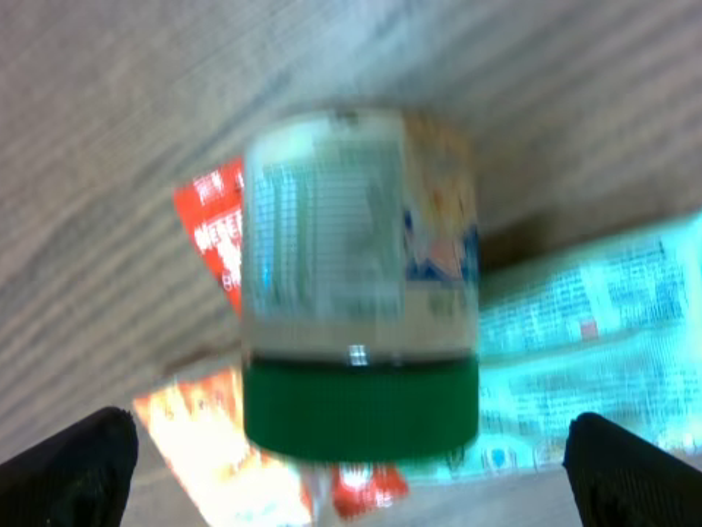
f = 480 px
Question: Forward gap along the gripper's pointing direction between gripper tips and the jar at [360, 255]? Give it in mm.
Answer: 27 millimeters forward.

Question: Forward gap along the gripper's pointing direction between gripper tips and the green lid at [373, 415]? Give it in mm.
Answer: 12 millimeters forward.

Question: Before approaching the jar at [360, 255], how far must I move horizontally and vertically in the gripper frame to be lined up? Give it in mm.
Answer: Move 1 millimeter to the right and 28 millimeters up.

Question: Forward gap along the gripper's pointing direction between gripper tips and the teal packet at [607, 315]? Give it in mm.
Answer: 62 millimeters forward.

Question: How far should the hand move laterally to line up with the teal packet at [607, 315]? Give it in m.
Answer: About 0.082 meters to the right, I think.

